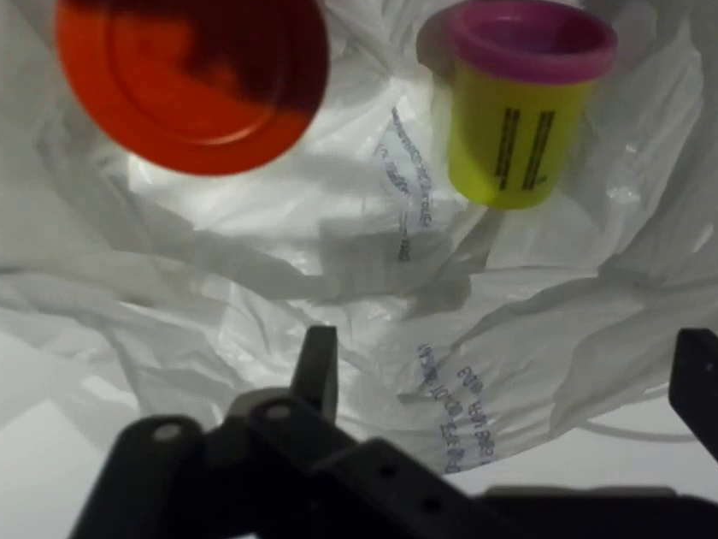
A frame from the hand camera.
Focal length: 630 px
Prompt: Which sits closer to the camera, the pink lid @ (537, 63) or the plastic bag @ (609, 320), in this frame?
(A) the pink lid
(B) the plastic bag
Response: A

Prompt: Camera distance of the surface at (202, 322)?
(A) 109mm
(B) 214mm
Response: B

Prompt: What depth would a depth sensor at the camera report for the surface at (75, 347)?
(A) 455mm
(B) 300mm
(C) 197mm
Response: C

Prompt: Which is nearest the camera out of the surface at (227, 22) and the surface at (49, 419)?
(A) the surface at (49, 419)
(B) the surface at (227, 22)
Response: B

